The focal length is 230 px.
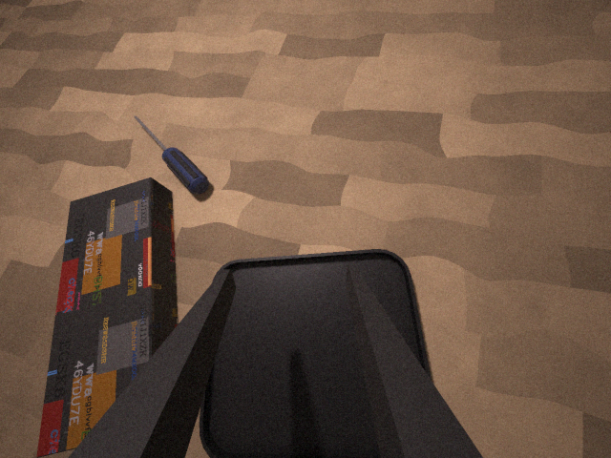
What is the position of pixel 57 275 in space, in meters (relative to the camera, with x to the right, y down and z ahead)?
(-0.258, 0.048, 0.239)

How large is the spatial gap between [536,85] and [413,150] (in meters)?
0.14

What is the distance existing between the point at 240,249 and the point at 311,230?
0.07 metres

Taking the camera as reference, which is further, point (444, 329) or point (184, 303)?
point (184, 303)

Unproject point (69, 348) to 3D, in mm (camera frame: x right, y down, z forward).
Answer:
(-184, 93, 178)

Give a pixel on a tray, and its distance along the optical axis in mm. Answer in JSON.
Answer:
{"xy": [301, 357], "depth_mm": 179}

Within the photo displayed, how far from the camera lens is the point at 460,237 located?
194 millimetres

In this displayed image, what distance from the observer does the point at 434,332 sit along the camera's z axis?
6.87 inches

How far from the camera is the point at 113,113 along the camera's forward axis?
0.31 metres

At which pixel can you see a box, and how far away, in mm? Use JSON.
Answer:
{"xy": [108, 305], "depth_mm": 185}

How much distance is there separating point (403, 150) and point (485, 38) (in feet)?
0.57

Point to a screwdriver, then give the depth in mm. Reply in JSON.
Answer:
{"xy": [181, 166], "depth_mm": 234}

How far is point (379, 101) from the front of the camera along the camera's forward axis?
0.823 feet

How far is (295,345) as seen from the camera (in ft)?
0.60

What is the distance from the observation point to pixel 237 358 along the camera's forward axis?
0.610ft

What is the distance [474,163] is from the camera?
0.21 metres

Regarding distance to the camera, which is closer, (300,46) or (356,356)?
(356,356)

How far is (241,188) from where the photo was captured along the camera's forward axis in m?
0.24

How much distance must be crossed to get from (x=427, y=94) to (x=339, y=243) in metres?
0.19
